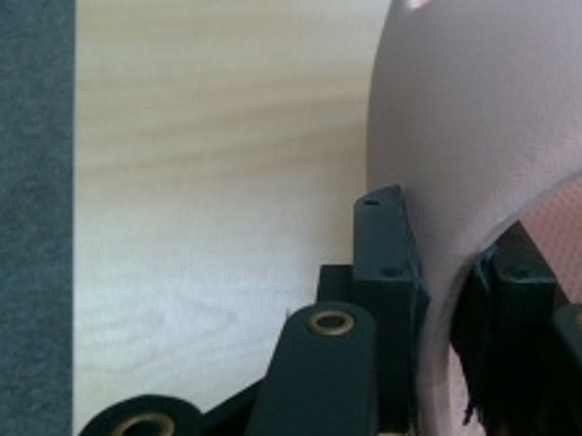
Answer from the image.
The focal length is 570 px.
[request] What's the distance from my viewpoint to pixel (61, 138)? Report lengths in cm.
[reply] Close to 95.7 centimetres.
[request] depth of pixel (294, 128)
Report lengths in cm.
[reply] About 23.8 centimetres from the camera.
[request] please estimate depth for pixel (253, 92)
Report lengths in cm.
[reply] The camera is 24.3 centimetres from pixel (253, 92).
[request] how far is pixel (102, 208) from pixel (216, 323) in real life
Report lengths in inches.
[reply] Somewhere around 2.4 inches.
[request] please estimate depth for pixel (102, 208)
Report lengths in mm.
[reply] Around 224 millimetres.
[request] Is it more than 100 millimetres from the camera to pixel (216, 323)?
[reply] Yes.
